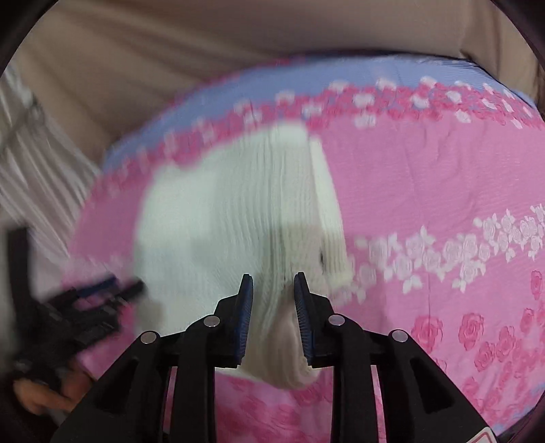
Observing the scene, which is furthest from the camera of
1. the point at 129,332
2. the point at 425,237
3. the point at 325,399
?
the point at 129,332

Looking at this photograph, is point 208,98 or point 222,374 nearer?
point 222,374

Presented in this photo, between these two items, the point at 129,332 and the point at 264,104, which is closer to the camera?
the point at 129,332

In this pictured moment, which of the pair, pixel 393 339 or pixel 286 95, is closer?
pixel 393 339

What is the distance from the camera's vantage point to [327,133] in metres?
0.284

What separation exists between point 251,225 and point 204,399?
0.133 m

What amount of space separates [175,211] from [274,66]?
50.2 cm

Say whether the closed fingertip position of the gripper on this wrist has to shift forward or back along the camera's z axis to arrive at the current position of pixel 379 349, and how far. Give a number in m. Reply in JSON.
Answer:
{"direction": "back", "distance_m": 0.067}

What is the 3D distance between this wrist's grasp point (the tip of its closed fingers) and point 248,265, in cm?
3.6

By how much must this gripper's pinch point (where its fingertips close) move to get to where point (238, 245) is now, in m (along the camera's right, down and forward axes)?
(-0.029, -0.023, 0.036)

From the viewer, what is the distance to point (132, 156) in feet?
1.614

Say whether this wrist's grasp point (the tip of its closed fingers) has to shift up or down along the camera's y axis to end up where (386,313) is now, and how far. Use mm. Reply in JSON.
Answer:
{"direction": "down", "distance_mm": 45}

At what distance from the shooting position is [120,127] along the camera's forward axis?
0.583m

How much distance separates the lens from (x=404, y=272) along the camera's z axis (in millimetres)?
180

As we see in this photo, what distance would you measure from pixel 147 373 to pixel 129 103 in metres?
0.813

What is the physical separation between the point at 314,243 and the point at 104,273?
43.5 centimetres

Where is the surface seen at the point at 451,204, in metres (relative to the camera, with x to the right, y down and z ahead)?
(0.211, -0.029, 0.183)

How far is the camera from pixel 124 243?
0.339 metres

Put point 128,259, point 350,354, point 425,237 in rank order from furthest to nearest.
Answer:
point 128,259 → point 425,237 → point 350,354

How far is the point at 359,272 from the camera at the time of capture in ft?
0.647

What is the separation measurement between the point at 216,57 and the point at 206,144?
0.323 m

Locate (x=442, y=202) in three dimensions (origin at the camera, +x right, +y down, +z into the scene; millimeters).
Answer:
(197, -30, 189)

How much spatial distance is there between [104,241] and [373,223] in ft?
1.732

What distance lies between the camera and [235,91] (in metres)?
0.432

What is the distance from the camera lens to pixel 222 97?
0.442 metres

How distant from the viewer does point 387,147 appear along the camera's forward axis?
0.242m

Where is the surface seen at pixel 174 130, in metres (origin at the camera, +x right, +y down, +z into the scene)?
(-0.255, -0.250, 0.452)
